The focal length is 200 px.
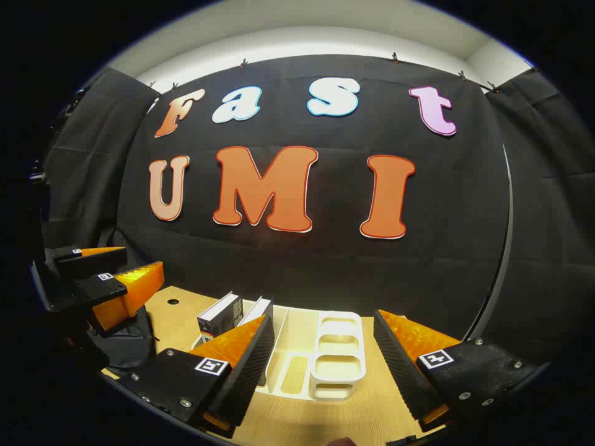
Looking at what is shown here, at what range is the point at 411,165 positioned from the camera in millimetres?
547

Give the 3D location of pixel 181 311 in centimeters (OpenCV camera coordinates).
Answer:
(-46.8, 38.6, 61.4)

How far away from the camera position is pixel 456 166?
514 millimetres

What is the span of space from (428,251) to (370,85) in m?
0.739

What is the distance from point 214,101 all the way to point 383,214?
2.924ft

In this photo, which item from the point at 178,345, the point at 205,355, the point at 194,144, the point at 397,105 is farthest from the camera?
the point at 194,144

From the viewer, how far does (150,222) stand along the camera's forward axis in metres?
0.796

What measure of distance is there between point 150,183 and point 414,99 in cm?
122.6

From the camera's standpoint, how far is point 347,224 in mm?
614

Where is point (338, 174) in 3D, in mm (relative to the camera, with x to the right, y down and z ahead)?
(127, -172, 598)

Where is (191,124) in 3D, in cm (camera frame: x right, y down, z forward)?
(-49.4, -50.7, 70.6)

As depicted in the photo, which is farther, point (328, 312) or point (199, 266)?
point (199, 266)

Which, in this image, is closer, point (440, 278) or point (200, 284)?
point (440, 278)

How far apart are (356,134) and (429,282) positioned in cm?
65.0

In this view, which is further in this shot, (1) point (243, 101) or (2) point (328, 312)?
(1) point (243, 101)

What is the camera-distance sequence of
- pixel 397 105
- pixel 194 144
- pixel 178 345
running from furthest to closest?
1. pixel 194 144
2. pixel 397 105
3. pixel 178 345

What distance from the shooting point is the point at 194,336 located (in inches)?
18.42

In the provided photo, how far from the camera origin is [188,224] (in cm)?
74.0

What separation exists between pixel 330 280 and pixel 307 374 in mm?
372

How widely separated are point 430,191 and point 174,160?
1013 millimetres

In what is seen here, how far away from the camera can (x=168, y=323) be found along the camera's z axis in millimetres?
510

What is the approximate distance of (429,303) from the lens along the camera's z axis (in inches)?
23.16

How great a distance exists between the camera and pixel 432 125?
519 mm
